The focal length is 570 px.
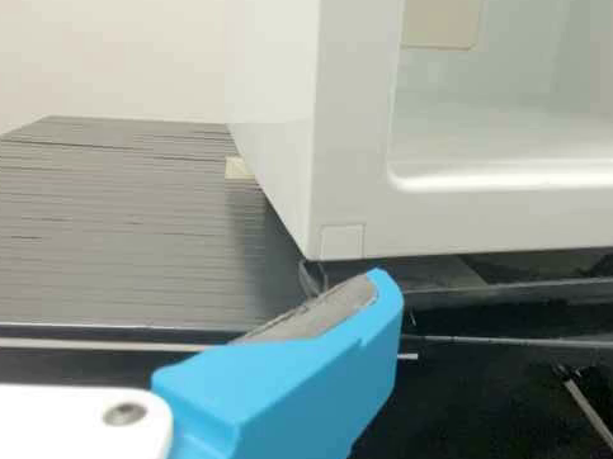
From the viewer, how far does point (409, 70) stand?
1.785 ft

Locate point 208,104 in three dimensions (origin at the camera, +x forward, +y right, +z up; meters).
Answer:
(0.806, -0.138, 0.177)

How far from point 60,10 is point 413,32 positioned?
1.645ft

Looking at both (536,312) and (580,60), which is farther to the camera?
(580,60)

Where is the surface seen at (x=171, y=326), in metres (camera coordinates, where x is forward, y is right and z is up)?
(0.287, -0.067, -0.048)

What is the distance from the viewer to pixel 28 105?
79.6 cm

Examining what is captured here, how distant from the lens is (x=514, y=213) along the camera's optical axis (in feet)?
0.884

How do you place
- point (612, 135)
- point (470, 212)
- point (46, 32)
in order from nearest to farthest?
point (470, 212) → point (612, 135) → point (46, 32)

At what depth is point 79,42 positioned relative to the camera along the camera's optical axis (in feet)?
2.520

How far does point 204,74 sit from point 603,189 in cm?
62.0

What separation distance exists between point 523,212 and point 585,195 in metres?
0.031

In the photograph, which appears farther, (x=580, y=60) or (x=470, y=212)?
(x=580, y=60)

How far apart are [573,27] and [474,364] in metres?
0.377

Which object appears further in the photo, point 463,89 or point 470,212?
point 463,89

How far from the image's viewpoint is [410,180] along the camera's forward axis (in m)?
0.258

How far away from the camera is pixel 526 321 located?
295mm

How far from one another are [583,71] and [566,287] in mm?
313

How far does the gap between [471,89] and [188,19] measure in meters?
0.408

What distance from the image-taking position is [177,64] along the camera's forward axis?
78.2 centimetres

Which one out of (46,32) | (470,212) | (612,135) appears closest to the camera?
(470,212)

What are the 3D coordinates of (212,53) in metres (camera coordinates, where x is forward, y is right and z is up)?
(0.780, -0.129, 0.241)

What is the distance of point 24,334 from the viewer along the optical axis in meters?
0.285

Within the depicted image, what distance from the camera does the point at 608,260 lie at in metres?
0.295
